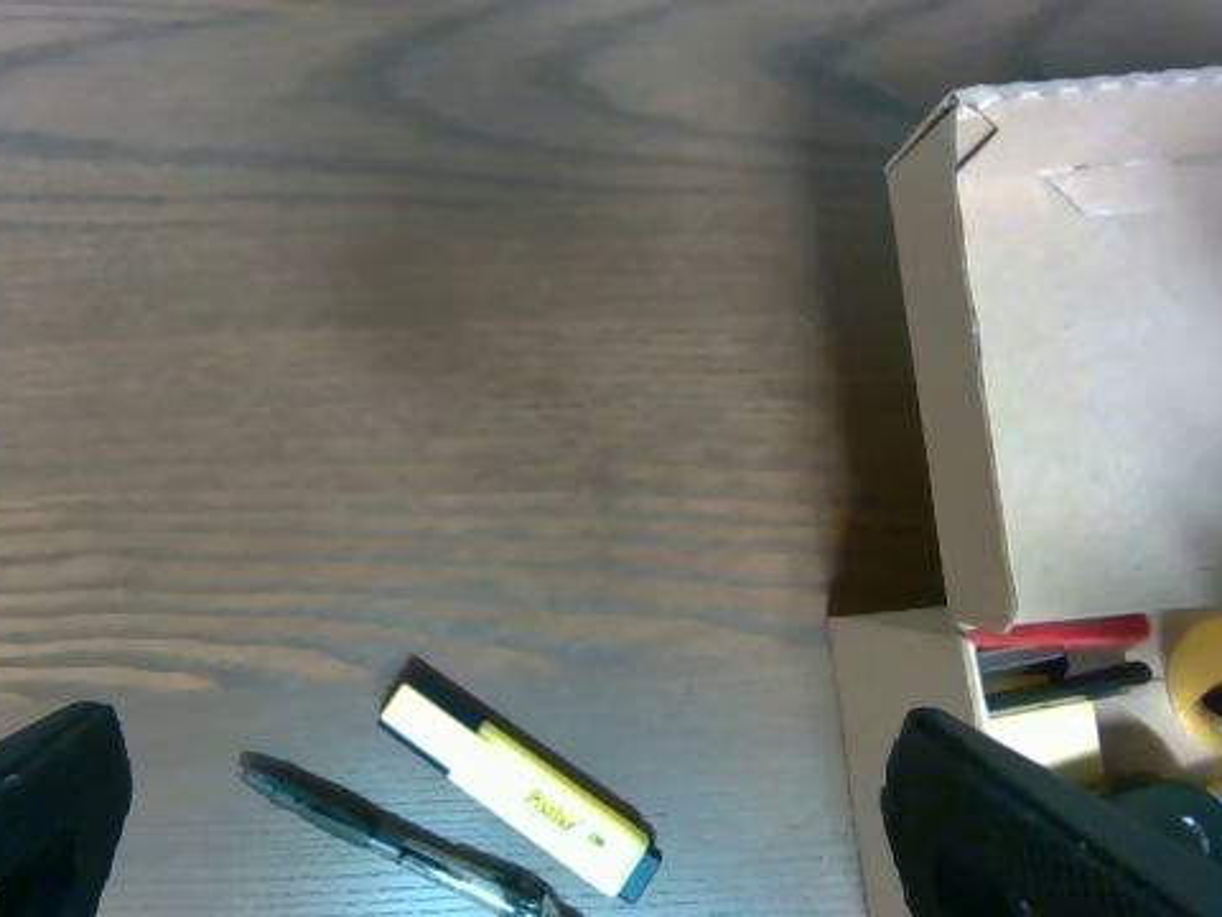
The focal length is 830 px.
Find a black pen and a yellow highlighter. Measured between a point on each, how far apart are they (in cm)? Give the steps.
Black pen: pixel (344, 824), depth ≈ 30.6 cm
Yellow highlighter: pixel (434, 714), depth ≈ 30.6 cm
Difference in the image plane ≈ 5.3 cm
Depth difference = 30.6 - 30.6 = 0.0 cm
Distance = √(difference in the image plane² + depth difference²) = √(5.3² + 0.0²) = 5.3 cm
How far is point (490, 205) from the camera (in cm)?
35.0
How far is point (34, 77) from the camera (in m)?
0.36
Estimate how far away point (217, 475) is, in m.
0.33
